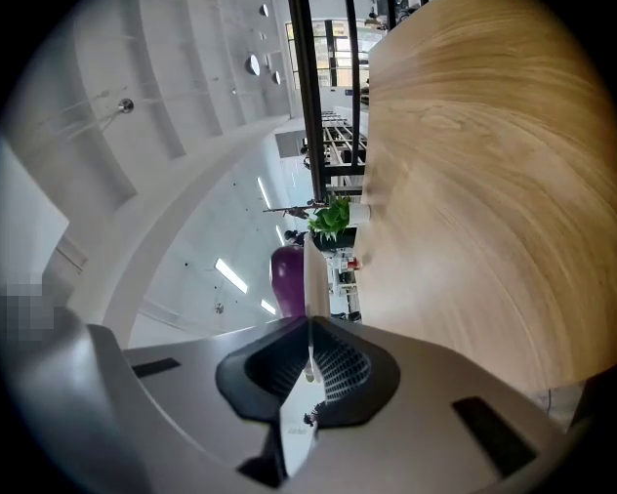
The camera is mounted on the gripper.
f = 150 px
depth of the spot at pixel (243, 307)
a: 3.665 meters
b: 1.762 meters
Answer:
a
How much farther from the viewer is the spot at pixel (250, 320) than the spot at pixel (378, 321)?
a: 6.089 meters
b: 3.400 meters
Answer:
b
Work out how far the spot at pixel (443, 239) is from the camera's viewpoint.
a: 0.500 meters
b: 0.178 meters
c: 0.298 meters
Answer:
b
From the camera, how far is the spot at pixel (404, 321)?
a: 0.293 meters
b: 0.606 meters
Answer:
a
Which object has the greater depth, the spot at pixel (389, 124) or the spot at pixel (310, 138)?
a: the spot at pixel (310, 138)
b: the spot at pixel (389, 124)
Answer:
a
How much distance lies between the spot at pixel (250, 320) and the spot at pixel (243, 307), point to point?
a: 0.170 meters
b: 0.308 meters
c: 0.558 meters
Answer:
c
Work out how far the spot at pixel (378, 321) is from the spot at pixel (404, 321).
a: 0.734 meters
b: 0.209 meters
c: 0.111 meters
d: 0.392 meters
Answer:
b
